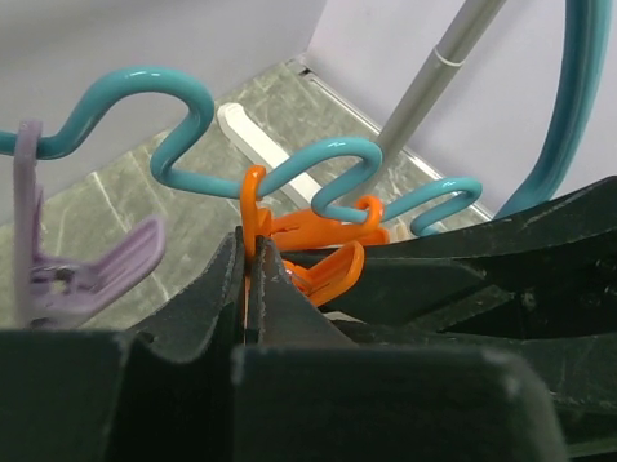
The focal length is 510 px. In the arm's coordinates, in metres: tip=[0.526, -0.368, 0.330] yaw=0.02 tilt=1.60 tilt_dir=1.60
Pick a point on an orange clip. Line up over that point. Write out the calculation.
Orange clip: pixel (334, 274)
Spot straight below the gripper: (254, 246)
Gap right in the image ≈ 0.027 m
Gap up in the image ≈ -0.002 m
Image right, in the arm's axes = (cos(yaw), sin(yaw)) = (cos(0.02), sin(0.02)) = (1.000, 0.020)
Image up, in the arm's axes = (-sin(yaw), cos(yaw)) = (-0.020, 1.000)
Move = gap right × image right + gap up × image up = 0.027 × (1.000, 0.020) + (-0.002) × (-0.020, 1.000) = (0.027, -0.001) m
Target = tip + move = (0.526, -0.368) + (0.027, -0.001) = (0.553, -0.369) m
Distance to move = √(0.027² + (-0.001)²) = 0.027 m
Lined up before moving (within 0.02 m)? 0.027 ≥ 0.02, so no
